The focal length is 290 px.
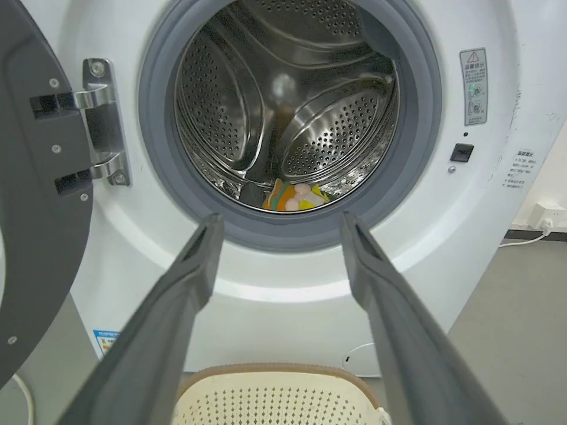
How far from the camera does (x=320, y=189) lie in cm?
46.3

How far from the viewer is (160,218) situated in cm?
38.6

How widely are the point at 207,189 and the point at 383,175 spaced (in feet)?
0.821

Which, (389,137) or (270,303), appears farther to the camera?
(270,303)

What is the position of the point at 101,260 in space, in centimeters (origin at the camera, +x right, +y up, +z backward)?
(-25.1, -6.6, -39.6)

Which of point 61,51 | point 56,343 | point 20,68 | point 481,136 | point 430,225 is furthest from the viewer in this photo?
point 56,343

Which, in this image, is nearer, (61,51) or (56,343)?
(61,51)

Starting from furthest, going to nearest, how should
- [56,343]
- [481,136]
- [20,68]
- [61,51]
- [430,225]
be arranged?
[56,343]
[430,225]
[481,136]
[61,51]
[20,68]

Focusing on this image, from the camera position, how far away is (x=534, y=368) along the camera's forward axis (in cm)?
63.1

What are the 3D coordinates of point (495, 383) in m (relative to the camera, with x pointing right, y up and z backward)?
(0.448, -0.364, -0.594)

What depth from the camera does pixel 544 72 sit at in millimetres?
276

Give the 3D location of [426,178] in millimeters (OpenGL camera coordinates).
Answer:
(179, 43, -361)

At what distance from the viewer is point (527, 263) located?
3.100ft

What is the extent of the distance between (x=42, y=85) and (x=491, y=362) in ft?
2.961

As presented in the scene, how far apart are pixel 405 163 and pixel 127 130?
1.081 feet

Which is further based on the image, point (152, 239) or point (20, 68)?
point (152, 239)

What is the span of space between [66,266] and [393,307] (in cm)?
35.4

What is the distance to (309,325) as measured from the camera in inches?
18.55

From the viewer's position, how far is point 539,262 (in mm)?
950

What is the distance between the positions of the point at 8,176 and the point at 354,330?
0.481 m

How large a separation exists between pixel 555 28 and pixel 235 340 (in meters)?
0.572

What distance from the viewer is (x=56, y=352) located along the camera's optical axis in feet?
1.887

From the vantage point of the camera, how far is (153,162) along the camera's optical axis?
34.4cm
